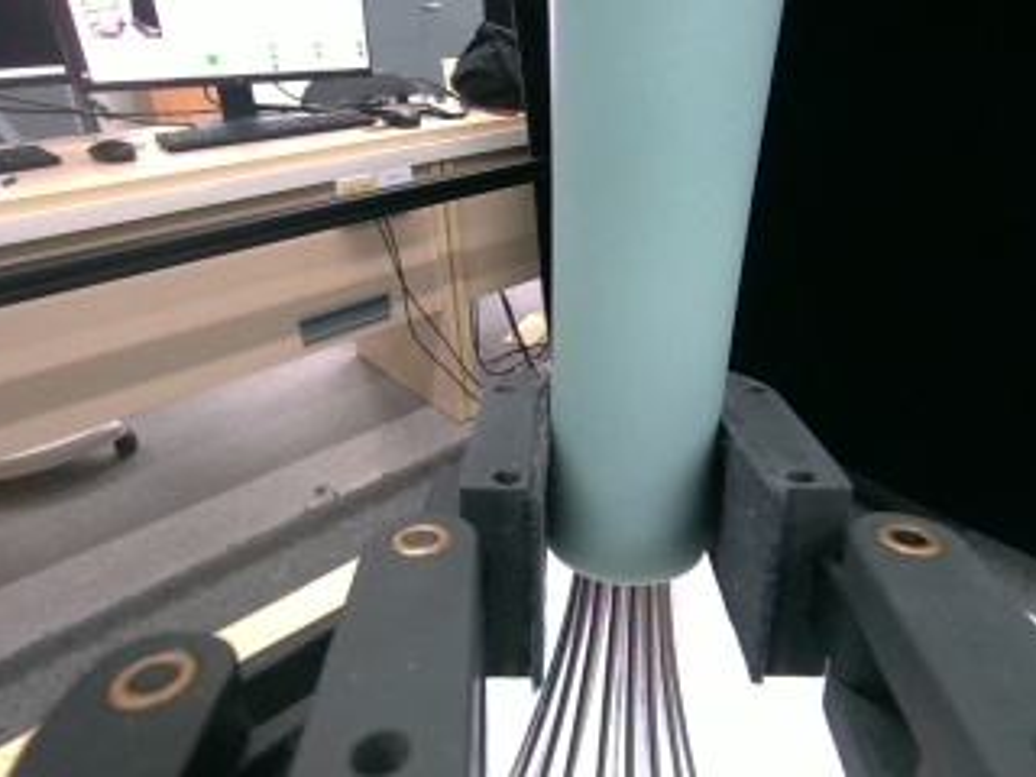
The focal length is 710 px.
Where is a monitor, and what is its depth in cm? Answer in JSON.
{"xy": [147, 43], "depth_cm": 135.5}
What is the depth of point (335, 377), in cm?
201.3
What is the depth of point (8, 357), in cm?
113.8
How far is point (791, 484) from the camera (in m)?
0.076
